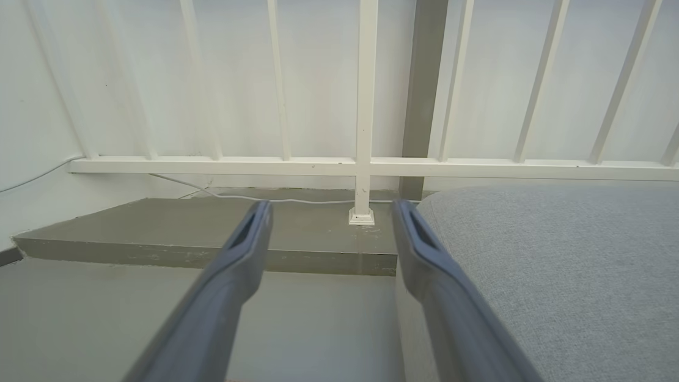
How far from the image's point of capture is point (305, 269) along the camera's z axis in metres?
0.774

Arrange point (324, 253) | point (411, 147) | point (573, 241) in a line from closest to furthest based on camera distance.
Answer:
1. point (573, 241)
2. point (324, 253)
3. point (411, 147)

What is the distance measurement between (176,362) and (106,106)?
3.408 feet

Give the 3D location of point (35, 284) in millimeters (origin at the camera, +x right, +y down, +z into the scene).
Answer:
(-822, 255, 732)

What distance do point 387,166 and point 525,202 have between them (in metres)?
0.383

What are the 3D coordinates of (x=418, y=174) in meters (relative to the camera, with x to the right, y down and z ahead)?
(0.204, -0.042, 0.783)

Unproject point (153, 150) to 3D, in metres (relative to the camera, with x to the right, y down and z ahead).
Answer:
(-0.518, -0.112, 0.794)

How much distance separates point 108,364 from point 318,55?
36.24 inches

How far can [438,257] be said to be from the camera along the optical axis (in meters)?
0.083

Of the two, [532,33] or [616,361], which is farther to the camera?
[532,33]

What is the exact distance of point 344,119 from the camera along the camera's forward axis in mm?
981

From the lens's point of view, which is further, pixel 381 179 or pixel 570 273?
pixel 381 179

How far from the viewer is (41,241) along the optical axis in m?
0.785

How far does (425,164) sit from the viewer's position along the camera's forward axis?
769 mm

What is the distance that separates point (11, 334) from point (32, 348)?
8.7cm

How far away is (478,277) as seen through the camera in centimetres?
33.3

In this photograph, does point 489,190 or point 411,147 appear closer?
point 489,190

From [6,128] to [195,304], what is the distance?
1042 mm

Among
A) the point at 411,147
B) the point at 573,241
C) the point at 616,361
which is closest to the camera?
the point at 616,361

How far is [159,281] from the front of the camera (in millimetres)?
755

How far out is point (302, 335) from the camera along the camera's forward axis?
628 millimetres

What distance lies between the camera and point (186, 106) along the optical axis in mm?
972

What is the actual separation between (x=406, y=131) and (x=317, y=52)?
36.2cm
